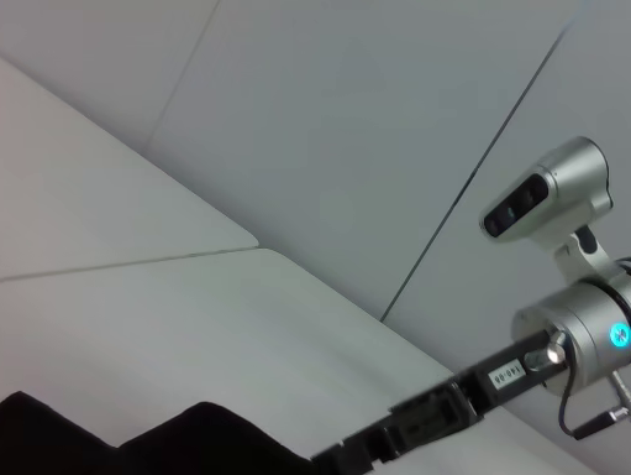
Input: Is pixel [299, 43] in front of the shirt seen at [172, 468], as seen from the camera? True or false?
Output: False.
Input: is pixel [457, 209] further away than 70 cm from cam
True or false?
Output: True.
